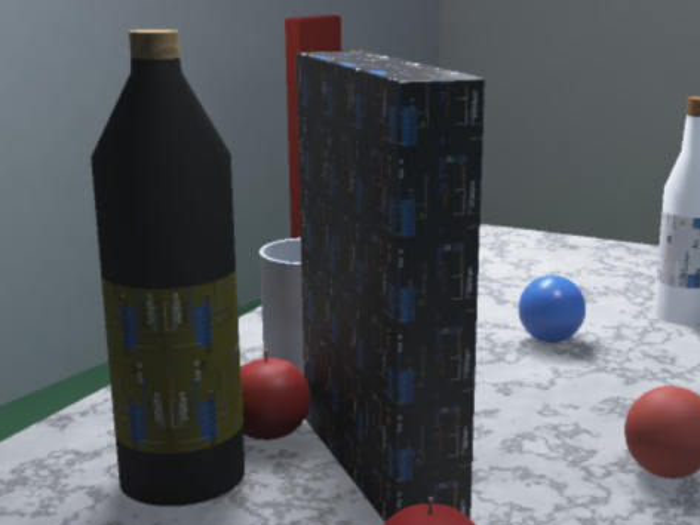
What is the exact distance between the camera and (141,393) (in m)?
0.669

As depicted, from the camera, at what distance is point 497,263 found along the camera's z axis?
124.1 cm

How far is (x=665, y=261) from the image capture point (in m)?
1.018

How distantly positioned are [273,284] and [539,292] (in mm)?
255

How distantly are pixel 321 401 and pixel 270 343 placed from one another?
0.154 metres

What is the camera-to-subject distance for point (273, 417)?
29.67 inches

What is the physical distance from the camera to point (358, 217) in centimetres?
64.7

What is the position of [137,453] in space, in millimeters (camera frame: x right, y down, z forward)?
(-142, 128, 685)

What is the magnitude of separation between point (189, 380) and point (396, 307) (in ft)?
0.515

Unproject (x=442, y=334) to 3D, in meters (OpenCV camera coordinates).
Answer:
(0.057, 0.044, 0.616)

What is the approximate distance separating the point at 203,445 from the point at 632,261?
73.1 centimetres

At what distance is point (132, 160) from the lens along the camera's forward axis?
2.055 feet

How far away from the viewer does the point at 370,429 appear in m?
0.669

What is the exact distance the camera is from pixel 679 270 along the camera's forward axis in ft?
3.301

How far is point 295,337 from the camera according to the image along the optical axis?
2.927ft

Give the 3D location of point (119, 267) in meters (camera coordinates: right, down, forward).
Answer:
(-0.145, 0.003, 0.650)
